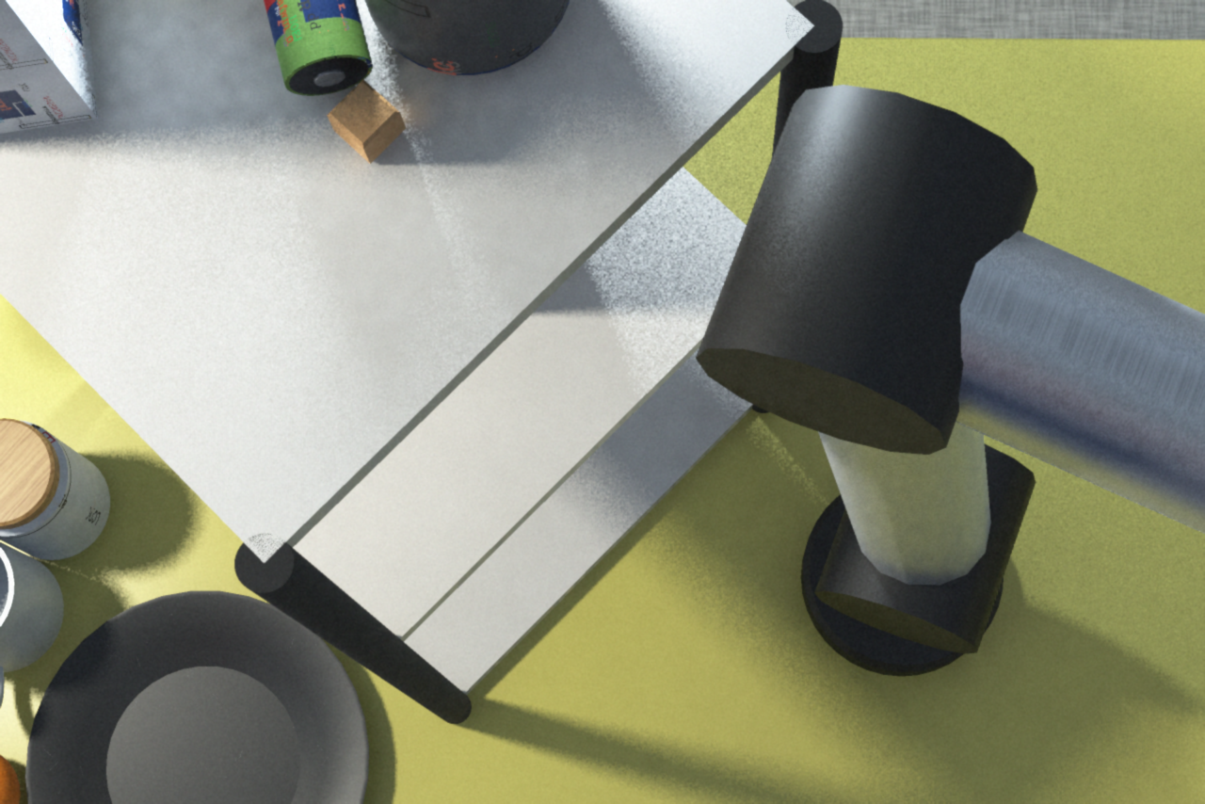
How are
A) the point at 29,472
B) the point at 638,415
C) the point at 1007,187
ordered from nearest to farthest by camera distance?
the point at 1007,187
the point at 29,472
the point at 638,415

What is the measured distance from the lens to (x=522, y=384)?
3.534ft

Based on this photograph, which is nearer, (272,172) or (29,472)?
(272,172)

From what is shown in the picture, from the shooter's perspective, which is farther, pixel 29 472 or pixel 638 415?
pixel 638 415

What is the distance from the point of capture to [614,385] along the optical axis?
1.075 meters

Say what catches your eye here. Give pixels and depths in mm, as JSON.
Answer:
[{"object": "block", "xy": [366, 121], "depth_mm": 772}]

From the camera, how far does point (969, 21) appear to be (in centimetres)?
229.9

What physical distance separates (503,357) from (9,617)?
0.396 metres

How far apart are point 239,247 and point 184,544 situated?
637 millimetres

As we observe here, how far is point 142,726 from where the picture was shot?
53.44 inches

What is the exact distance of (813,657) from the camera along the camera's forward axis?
1353 mm

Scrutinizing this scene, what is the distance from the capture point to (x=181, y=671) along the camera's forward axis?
4.476 ft

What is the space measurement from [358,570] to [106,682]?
1.208 feet

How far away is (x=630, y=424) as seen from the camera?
1.378 metres

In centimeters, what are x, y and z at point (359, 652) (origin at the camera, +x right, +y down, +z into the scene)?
(-10.8, 11.2, 95.0)

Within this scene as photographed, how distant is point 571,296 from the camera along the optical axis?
3.564 feet

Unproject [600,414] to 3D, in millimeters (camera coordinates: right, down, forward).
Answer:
(-1, 6, 1072)

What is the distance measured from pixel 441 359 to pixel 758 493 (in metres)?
0.632
